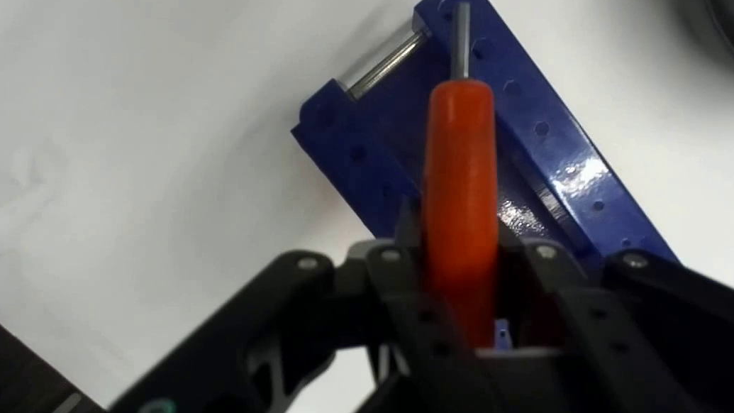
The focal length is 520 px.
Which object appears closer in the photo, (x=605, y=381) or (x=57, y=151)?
(x=605, y=381)

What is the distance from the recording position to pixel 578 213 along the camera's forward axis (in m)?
0.23

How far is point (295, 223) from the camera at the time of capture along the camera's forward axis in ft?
1.00

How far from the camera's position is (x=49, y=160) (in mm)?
315

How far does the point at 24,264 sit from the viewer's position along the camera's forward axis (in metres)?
0.32

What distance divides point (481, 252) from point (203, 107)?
0.22m

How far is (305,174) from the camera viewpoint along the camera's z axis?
11.90 inches

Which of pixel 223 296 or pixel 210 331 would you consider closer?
pixel 210 331

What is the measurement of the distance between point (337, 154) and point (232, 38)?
116 millimetres

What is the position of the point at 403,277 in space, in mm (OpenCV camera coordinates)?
(8, 16, 115)

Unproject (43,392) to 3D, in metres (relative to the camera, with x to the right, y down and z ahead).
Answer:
(-0.830, 0.478, 1.319)

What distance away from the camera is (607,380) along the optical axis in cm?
7.9

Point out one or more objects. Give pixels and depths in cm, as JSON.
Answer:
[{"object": "orange wrench", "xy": [460, 147], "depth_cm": 14.2}]

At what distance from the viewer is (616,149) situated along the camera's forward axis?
29.0cm

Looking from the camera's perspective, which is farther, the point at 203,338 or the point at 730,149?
the point at 730,149

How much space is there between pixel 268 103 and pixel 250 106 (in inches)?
0.42

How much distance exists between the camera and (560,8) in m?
0.29

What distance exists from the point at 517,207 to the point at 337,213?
0.336 ft
